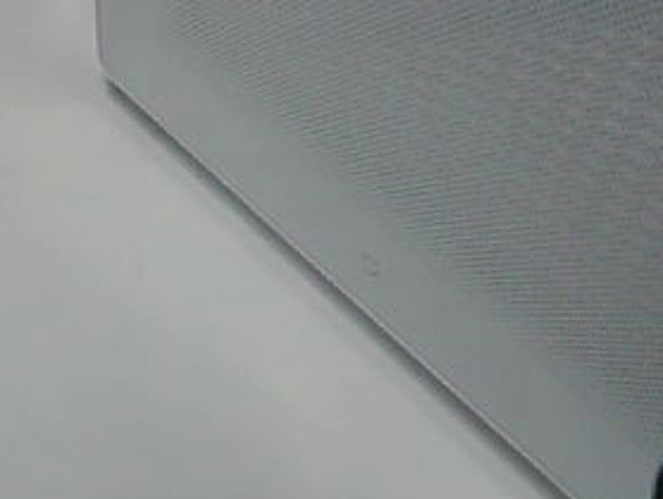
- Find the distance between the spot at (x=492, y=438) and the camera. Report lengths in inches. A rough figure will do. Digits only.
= 17
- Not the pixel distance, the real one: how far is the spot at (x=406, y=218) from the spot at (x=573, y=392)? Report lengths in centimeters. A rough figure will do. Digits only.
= 8
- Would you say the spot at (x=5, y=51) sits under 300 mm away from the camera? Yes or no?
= no
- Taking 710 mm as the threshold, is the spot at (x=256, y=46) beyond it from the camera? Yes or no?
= no
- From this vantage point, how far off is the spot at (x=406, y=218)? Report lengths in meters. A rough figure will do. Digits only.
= 0.41
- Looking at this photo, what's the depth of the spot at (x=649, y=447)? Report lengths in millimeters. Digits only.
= 365
